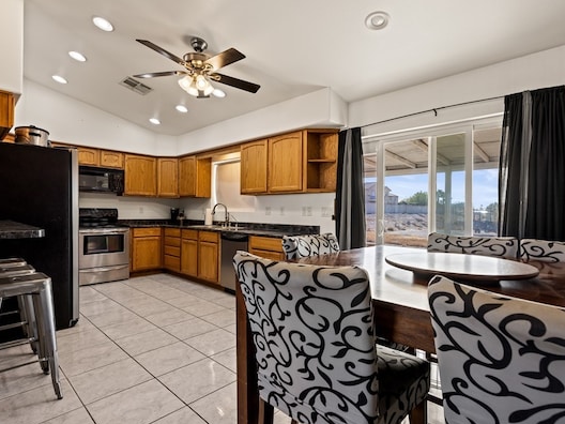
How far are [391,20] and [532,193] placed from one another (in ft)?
5.72

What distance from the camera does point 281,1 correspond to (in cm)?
229

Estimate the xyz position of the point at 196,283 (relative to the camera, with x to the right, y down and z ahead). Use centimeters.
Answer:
(-137, 113, 488)

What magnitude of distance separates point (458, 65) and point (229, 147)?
10.6ft

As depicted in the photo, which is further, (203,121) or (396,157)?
(203,121)

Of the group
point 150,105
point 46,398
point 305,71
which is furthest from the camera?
point 150,105

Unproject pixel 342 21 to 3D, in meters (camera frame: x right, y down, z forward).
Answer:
(0.48, -1.49, 2.39)

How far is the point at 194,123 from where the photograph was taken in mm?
5150

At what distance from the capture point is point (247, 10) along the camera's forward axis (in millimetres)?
2424

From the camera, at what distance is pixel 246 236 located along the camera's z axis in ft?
13.2

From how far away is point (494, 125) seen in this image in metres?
2.79

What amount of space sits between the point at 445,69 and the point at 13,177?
4.01 metres

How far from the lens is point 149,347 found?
102 inches

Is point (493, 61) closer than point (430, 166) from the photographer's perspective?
Yes

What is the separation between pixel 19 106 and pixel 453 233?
224 inches

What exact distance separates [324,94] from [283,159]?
93 centimetres

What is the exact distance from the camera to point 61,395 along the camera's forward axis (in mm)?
1910

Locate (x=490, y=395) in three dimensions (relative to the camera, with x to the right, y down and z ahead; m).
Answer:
(0.44, 0.39, 0.65)

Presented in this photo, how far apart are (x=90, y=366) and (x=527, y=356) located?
2.69m

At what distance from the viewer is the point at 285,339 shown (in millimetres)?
1007

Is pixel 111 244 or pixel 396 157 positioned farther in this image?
pixel 111 244

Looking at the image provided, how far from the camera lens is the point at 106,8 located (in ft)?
8.94

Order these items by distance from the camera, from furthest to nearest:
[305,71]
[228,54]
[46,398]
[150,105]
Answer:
1. [150,105]
2. [305,71]
3. [228,54]
4. [46,398]
